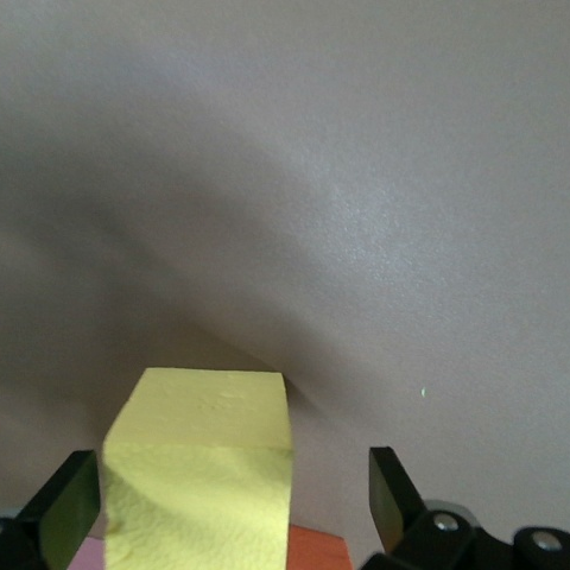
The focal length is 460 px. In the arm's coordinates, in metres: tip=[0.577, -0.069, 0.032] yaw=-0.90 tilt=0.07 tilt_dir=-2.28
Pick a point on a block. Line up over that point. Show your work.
Block: pixel (201, 469)
Spot straight below the gripper: (235, 454)
Offset right in the picture ≈ -0.008 m
Offset up in the picture ≈ 0.010 m (measured in the arm's xy plane; from this camera angle, the point appears below the landing spot)
Picture right, in the arm's axes = (cos(yaw), sin(yaw)) = (cos(-0.90), sin(-0.90)) = (0.622, -0.783)
Picture up, in the arm's axes = (-sin(yaw), cos(yaw)) = (0.783, 0.622)
Move = offset right * picture right + offset up * picture up = -0.008 * (0.622, -0.783) + 0.010 * (0.783, 0.622) = (0.003, 0.012) m
Target = tip + move = (0.577, -0.069) + (0.003, 0.012) = (0.580, -0.057) m
Distance to move = sqrt(0.003^2 + 0.012^2) = 0.012 m
Lined up already (within 0.02 m)? 0.012 < 0.02, so yes
